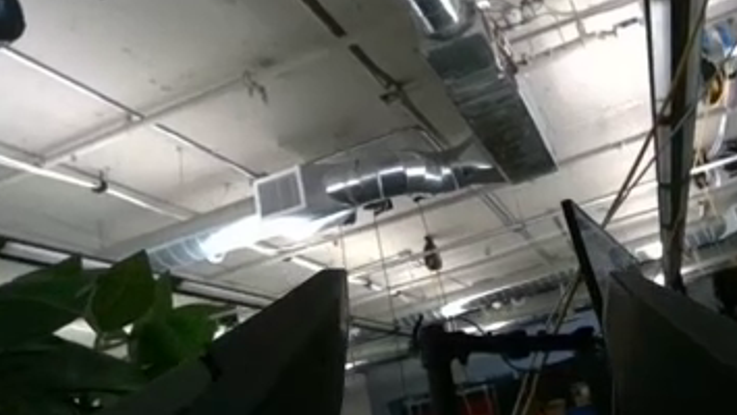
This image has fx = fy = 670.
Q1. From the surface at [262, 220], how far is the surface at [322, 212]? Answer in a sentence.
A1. It's about 0.33 m.

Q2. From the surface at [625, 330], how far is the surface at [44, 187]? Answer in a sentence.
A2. It's about 4.11 m.

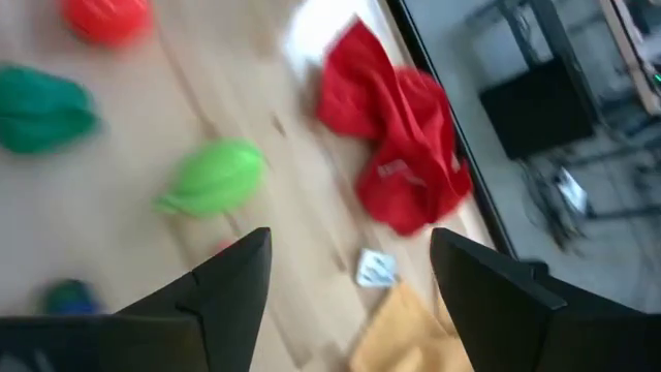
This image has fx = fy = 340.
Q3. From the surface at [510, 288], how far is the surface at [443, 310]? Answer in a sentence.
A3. It's about 0.37 m.

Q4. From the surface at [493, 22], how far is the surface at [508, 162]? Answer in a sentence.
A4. It's about 1.20 m.

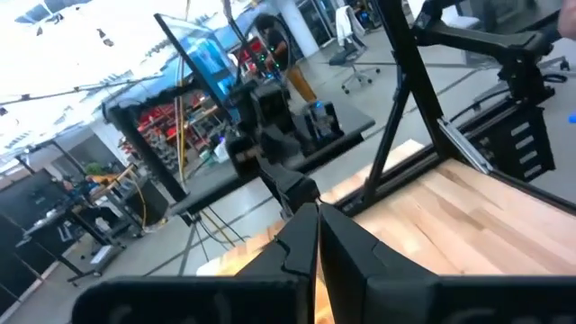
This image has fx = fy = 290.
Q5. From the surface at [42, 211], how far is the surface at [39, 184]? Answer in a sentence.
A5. It's about 0.36 m.

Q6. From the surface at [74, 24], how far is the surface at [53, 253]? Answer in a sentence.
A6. It's about 2.96 m.

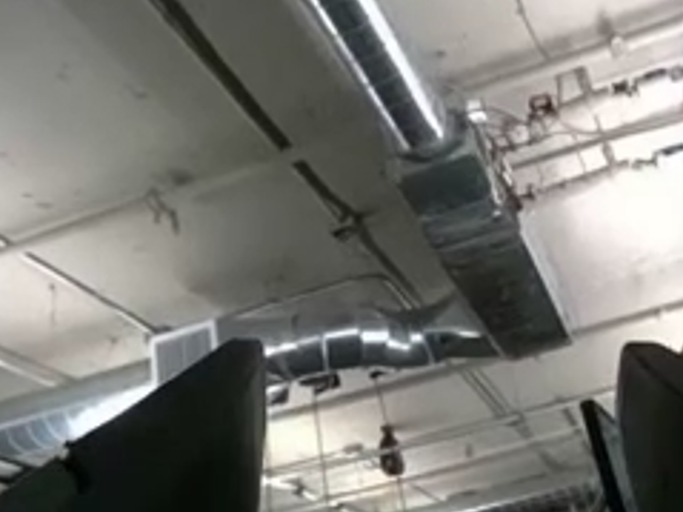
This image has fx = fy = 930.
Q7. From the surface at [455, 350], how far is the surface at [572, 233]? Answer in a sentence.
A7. It's about 0.67 m.

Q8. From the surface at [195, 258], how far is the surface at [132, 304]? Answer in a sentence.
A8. It's about 0.41 m.

